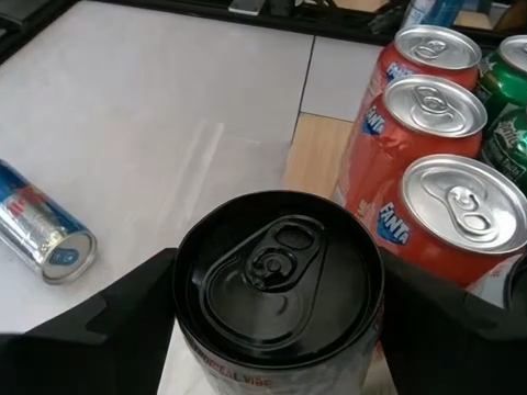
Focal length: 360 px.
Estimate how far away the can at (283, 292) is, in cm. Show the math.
Real span ≈ 5.1 cm
Edges: (174, 292), (383, 292)
Span in the image = 383 - 174 = 209 px
Depth = focal length · real span / span in the image = 360 · 5.1 / 209 = 8.8 cm
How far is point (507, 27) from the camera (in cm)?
57.0
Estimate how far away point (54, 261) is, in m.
0.277
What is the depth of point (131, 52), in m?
0.530
